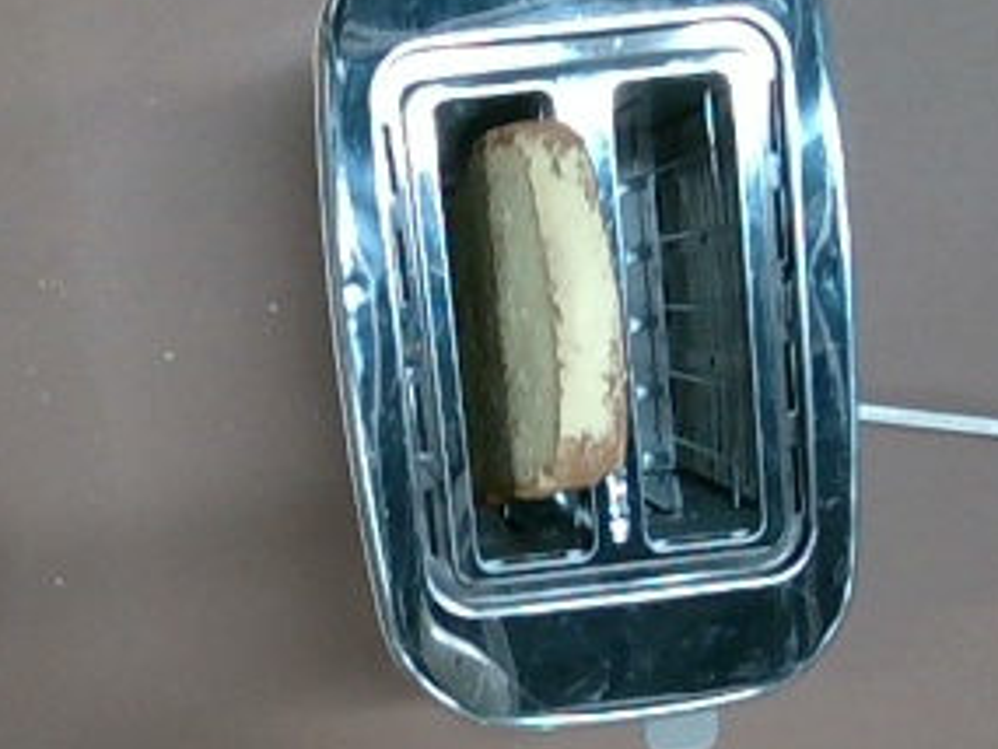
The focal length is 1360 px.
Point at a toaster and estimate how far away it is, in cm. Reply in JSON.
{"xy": [618, 652], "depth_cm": 41.3}
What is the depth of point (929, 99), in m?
0.565
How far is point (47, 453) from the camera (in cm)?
57.7
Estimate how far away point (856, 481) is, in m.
0.415
